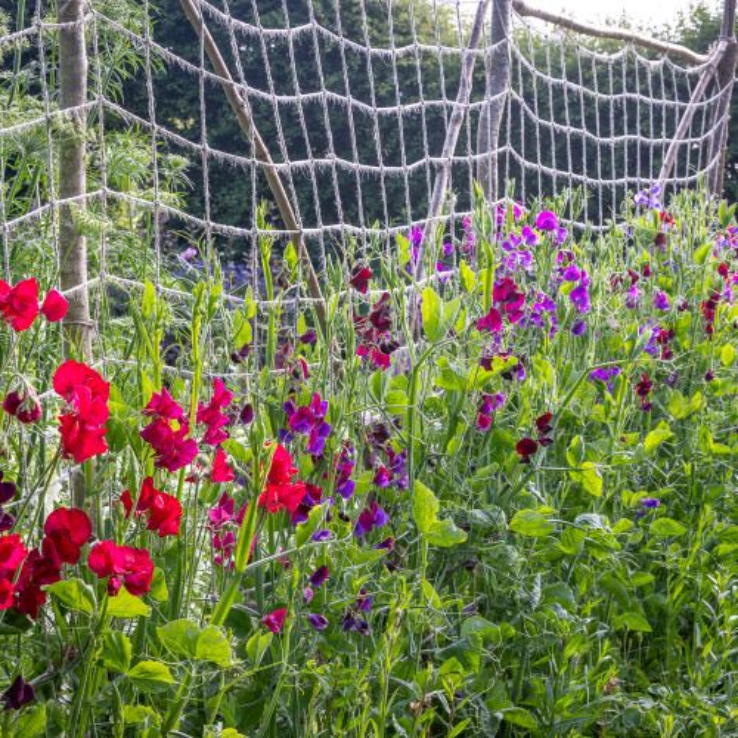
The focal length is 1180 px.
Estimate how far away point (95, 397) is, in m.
1.000
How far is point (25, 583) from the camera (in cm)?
96.1
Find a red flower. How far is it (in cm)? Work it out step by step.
Location: (81, 411)
Opposite edges: (78, 362), (86, 459)
Span in the image = √((86 - 78)² + (459 - 362)²) = 97 px
Physical span ≈ 8.0 cm
Distance = focal length × physical span / span in the image = 1180 × 8.0 / 97 = 97.3 cm
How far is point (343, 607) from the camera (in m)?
1.334
